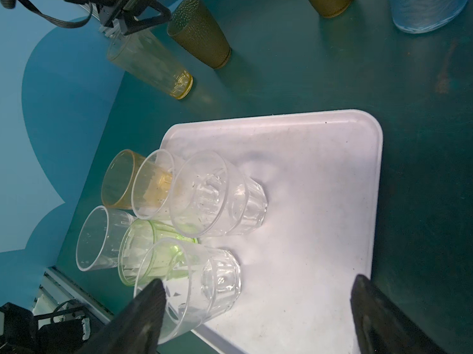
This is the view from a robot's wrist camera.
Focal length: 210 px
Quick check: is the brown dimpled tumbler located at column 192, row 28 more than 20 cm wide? Nope.
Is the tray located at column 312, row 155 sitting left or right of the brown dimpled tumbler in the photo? right
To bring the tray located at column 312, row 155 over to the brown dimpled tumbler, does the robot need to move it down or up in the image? up
